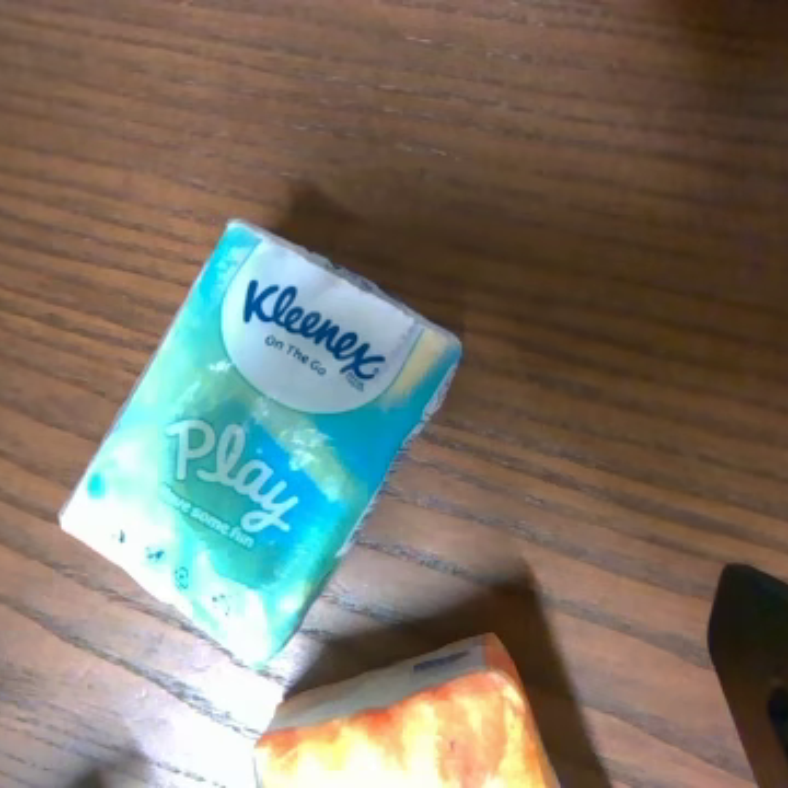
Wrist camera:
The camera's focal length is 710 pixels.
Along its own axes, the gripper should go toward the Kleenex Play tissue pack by 1 cm to the left and 0 cm up.
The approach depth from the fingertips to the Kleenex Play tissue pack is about 4 cm.
